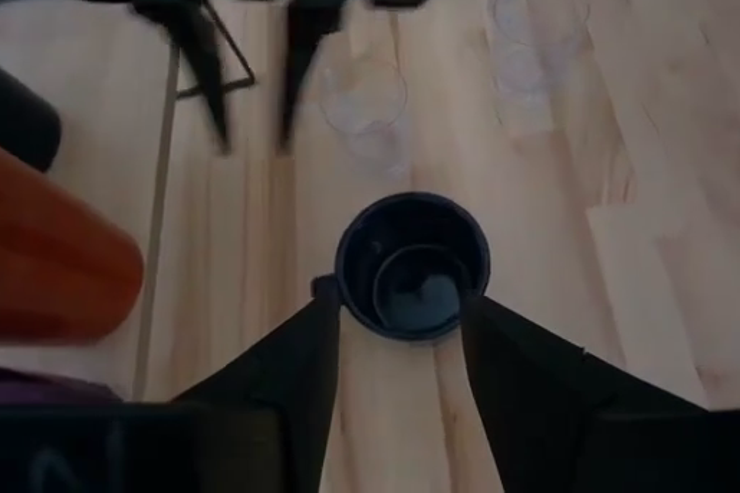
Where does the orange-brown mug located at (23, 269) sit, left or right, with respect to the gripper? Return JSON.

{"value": "left"}

